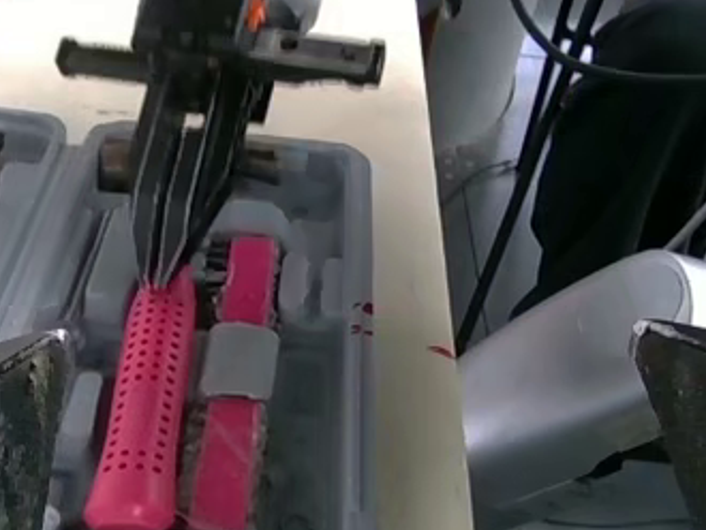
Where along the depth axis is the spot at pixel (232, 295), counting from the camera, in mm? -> 280 mm from the camera.
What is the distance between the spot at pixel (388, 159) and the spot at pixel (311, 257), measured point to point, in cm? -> I'd say 9.0 cm.
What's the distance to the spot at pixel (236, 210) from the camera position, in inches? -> The spot at pixel (236, 210) sits about 12.4 in away.
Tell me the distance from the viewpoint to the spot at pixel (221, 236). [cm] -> 30.5 cm or so.
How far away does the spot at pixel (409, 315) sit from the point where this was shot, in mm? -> Somewhere near 310 mm.
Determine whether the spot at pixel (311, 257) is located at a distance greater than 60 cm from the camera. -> no
